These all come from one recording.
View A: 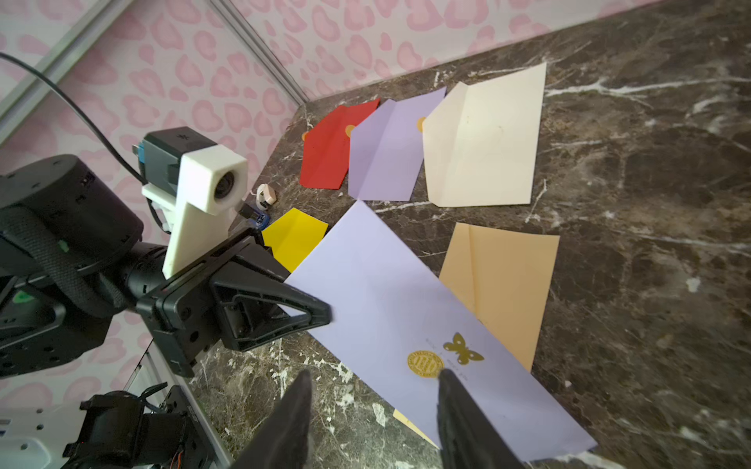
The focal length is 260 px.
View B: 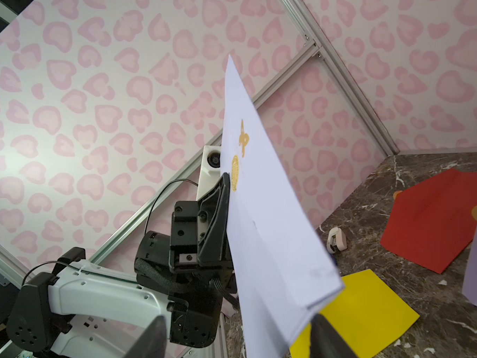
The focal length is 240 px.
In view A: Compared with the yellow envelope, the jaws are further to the left in the image.
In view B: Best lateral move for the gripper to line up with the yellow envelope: right.
